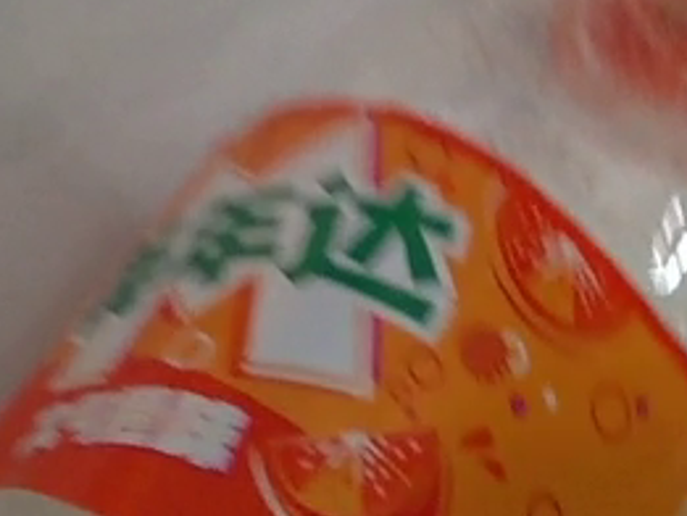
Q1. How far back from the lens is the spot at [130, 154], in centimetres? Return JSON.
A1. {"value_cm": 12.0}

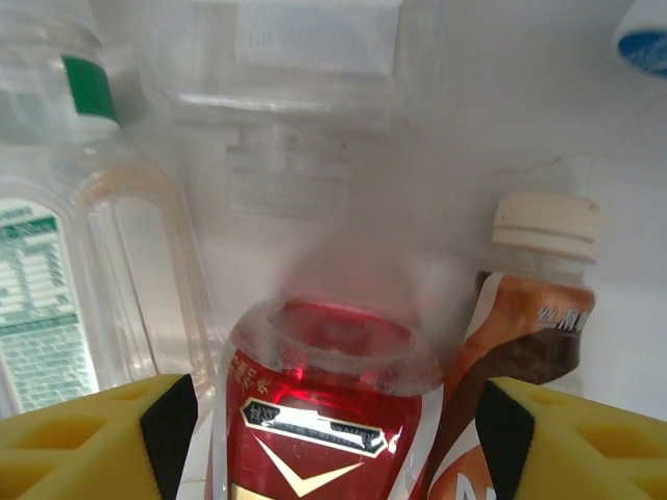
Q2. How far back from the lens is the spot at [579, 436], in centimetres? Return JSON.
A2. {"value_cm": 6.6}

